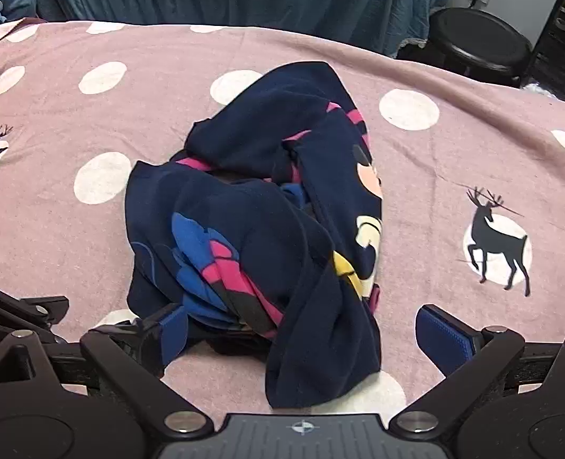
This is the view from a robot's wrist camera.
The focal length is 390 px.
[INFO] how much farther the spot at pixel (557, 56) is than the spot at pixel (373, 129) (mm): 333
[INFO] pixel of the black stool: (483, 40)
